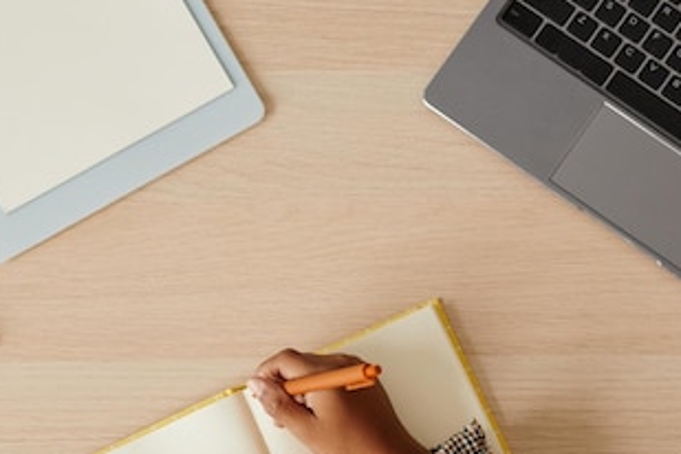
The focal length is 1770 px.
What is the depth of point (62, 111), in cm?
114.8
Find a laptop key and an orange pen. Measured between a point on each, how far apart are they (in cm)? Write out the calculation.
Laptop key: pixel (668, 117), depth ≈ 115.5 cm
Orange pen: pixel (336, 380), depth ≈ 107.1 cm
Difference in the image plane ≈ 27.7 cm
Depth difference = 115.5 - 107.1 = 8.4 cm
Distance = √(difference in the image plane² + depth difference²) = √(27.7² + 8.4²) = 28.9 cm
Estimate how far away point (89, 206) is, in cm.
114.2
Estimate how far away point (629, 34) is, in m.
1.158
